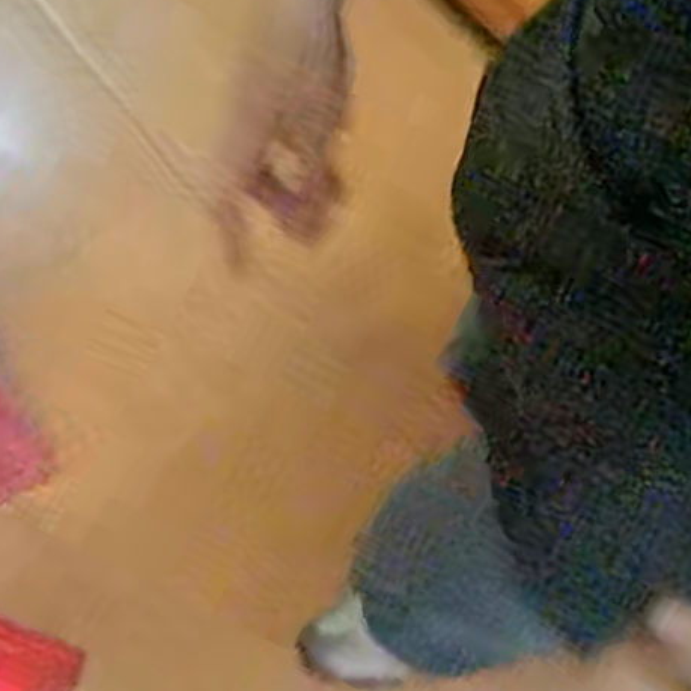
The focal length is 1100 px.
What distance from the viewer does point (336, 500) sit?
1.224 metres

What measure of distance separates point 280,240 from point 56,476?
35.9 cm

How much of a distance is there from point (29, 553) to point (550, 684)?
22.14 inches

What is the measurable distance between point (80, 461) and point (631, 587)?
2.495 ft

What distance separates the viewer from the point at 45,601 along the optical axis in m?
1.112

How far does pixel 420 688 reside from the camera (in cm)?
116.6

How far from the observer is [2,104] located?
3.735 ft

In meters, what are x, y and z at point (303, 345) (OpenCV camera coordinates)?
(-0.047, 0.002, 1.268)

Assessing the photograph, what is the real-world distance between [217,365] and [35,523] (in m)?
0.256

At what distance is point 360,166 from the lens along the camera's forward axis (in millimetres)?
1234

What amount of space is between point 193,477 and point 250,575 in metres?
0.123

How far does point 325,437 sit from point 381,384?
88mm

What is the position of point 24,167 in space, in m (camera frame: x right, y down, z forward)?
(-0.308, -0.167, 1.126)

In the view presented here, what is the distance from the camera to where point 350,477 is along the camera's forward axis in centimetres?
122.9

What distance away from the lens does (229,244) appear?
1264mm

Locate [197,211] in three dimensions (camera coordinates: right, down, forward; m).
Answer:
(-0.161, -0.144, 1.263)

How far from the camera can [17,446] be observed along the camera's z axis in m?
1.123

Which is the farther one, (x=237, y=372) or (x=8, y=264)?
(x=237, y=372)

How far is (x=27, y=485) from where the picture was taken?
1.123m
